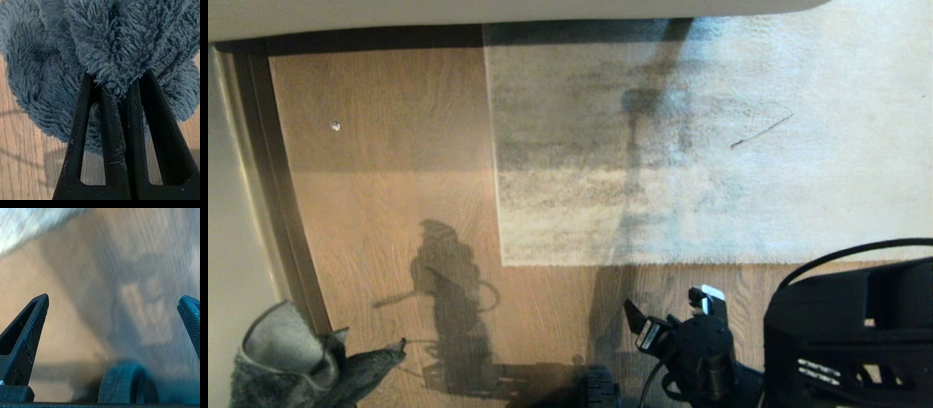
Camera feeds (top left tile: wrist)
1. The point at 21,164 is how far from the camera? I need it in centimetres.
Looks like 55.8 cm.
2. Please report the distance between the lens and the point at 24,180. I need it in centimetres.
That's 57.2 cm.
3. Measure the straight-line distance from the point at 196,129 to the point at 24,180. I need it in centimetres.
The distance is about 26.7 cm.
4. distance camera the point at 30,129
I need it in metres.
0.534 m from the camera.
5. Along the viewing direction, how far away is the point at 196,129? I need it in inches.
About 21.2 in.
